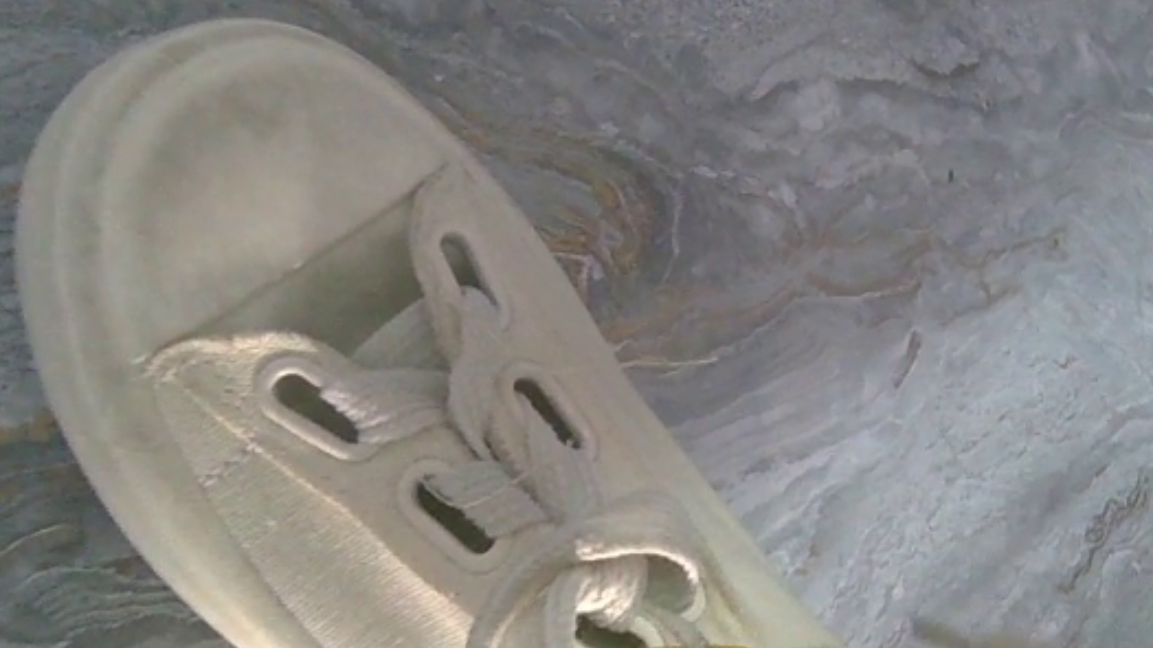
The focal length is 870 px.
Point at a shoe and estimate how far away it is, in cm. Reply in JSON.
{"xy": [337, 392], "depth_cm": 15.0}
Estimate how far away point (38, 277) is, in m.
0.137
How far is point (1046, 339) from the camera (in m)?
0.342
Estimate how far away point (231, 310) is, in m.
0.146
